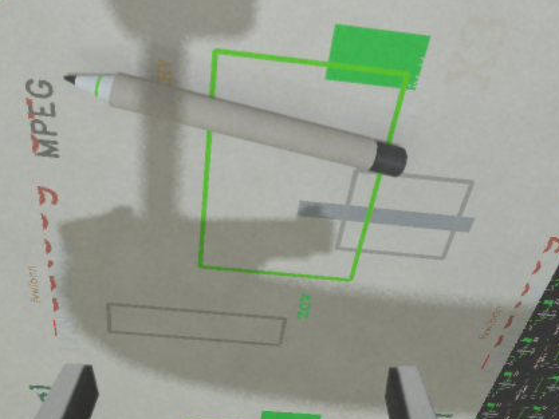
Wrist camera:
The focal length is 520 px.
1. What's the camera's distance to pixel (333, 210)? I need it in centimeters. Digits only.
23.0
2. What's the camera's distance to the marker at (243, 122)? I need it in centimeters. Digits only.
19.1
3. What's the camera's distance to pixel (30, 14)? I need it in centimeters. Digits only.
17.8
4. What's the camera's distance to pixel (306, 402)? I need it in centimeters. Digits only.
31.1
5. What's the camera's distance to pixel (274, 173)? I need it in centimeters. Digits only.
21.8
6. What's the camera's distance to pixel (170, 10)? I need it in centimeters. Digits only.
17.8
